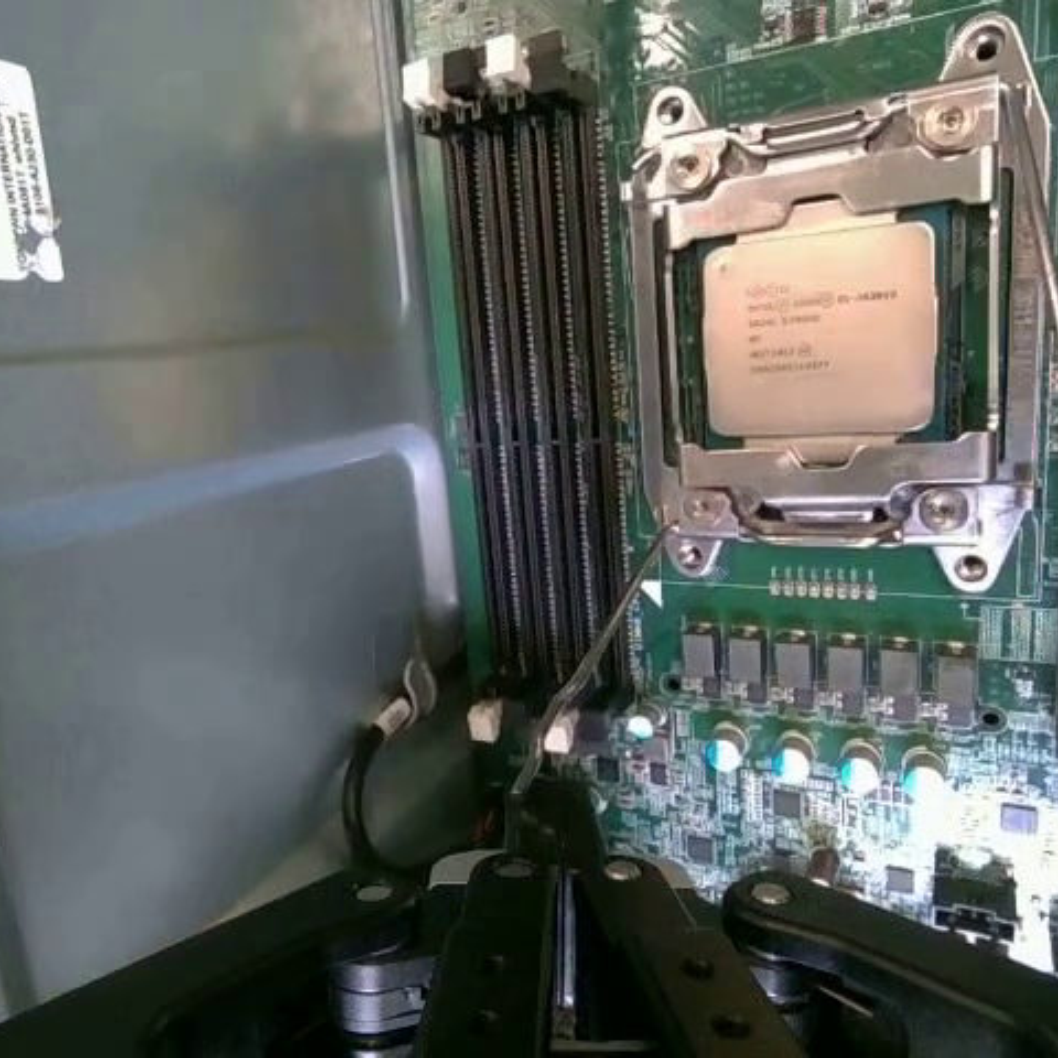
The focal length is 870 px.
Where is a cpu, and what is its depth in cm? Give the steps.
Pixel: (818, 329)
Edges: (704, 343), (937, 329)
Size in pixels = √((937 - 704)² + (343 - 329)²) = 233 px
Actual size ≈ 4.3 cm
Distance = focal length · actual size / size in pixels = 870 · 4.3 / 233 = 16.1 cm
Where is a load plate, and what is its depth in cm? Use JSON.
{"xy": [827, 472], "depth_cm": 17.4}
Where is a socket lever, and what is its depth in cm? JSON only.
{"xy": [605, 640], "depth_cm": 20.4}
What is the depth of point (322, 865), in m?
0.20
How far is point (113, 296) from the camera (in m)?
0.14
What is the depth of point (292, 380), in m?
0.18
